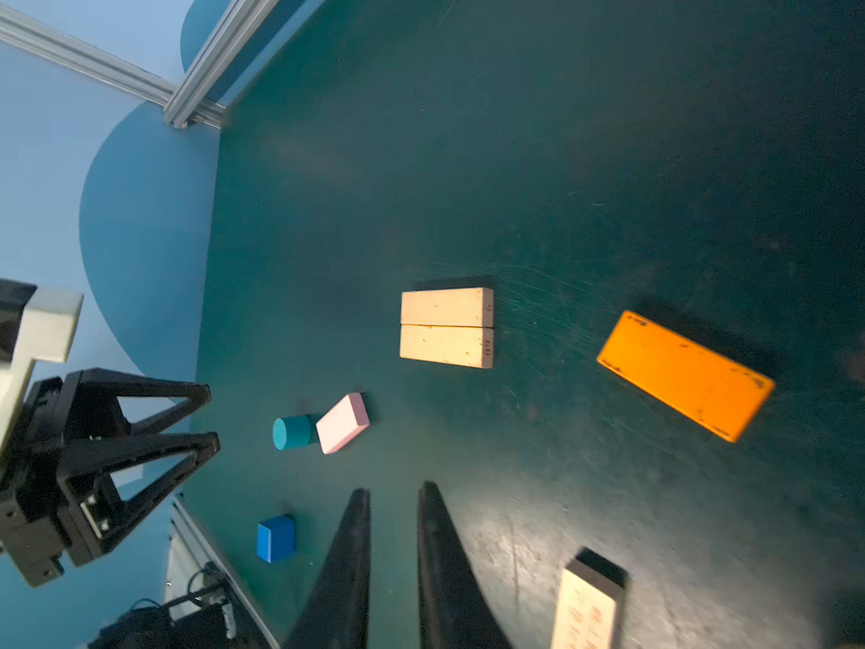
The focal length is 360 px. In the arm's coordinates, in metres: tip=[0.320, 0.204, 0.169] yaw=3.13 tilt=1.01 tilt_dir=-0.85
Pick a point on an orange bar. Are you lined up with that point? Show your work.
Orange bar: at (681, 372)
Where the gripper would land if lowered vertically: (588, 438)
Error right in the image ~ 0.047 m
Error up in the image ~ 0.033 m
Image right, in the arm's axes = (cos(yaw), sin(yaw)) = (cos(3.13), sin(3.13)) = (-1.000, 0.012)
Image up, in the arm's axes = (-sin(yaw), cos(yaw)) = (-0.012, -1.000)
Move = error right * image right + error up * image up = 0.047 * (-1.000, 0.012) + 0.033 * (-0.012, -1.000) = (-0.047, -0.032) m
Target = tip + move = (0.320, 0.204) + (-0.047, -0.032) = (0.273, 0.172) m
Length of the move = sqrt((-0.047)**2 + (-0.032)**2) = 0.057 m
Lined up (within 0.02 m)? 0.057 >= 0.02, so no
